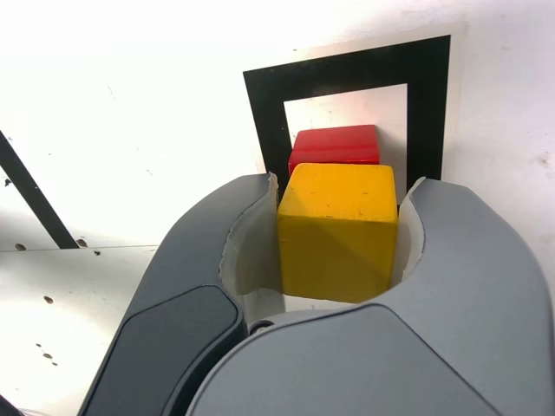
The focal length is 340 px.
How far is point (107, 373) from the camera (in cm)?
6.1
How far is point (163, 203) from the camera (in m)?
0.230
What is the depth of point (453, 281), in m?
0.066
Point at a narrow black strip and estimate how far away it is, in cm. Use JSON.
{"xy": [30, 194], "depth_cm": 24.7}
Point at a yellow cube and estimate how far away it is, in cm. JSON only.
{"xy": [339, 235], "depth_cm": 10.7}
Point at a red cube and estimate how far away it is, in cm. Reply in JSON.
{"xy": [336, 146], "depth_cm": 15.7}
